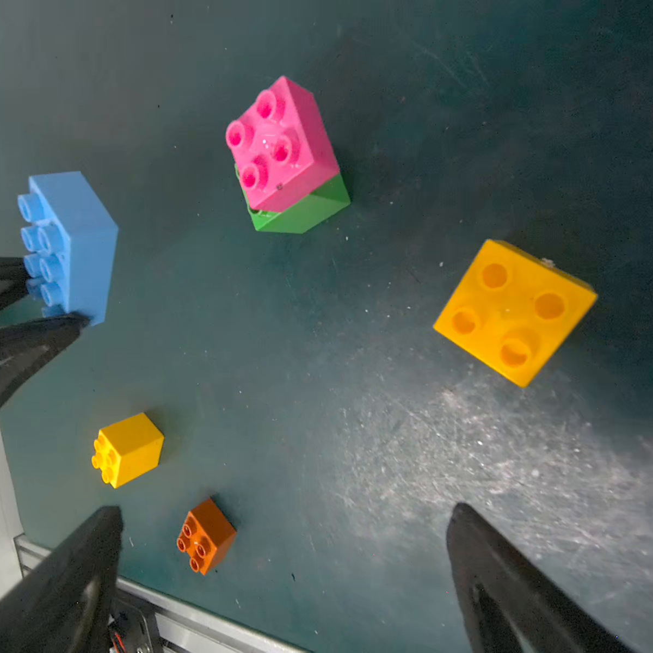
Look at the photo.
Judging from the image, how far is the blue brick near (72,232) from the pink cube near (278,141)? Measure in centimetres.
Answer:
Straight line: 8.5 cm.
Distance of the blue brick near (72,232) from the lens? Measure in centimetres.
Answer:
Around 14.0 cm.
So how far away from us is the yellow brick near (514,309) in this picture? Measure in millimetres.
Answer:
It's 111 mm away.
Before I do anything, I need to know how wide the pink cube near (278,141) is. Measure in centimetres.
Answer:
That'd be about 3.6 cm.
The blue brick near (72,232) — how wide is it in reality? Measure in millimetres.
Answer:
I'd say 35 mm.
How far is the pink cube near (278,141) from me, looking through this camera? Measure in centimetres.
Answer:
12.9 cm from the camera.
